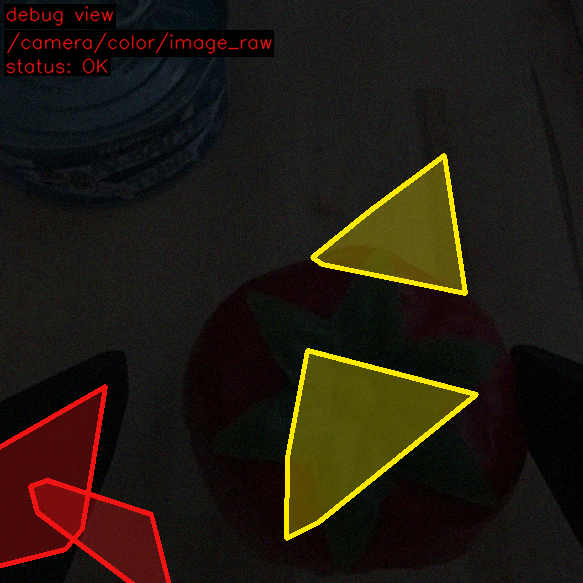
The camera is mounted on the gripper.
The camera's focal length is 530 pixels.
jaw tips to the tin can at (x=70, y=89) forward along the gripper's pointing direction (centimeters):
5.2
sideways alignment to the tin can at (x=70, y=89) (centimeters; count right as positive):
-6.6
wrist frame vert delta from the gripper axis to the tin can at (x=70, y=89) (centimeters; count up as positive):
+5.6
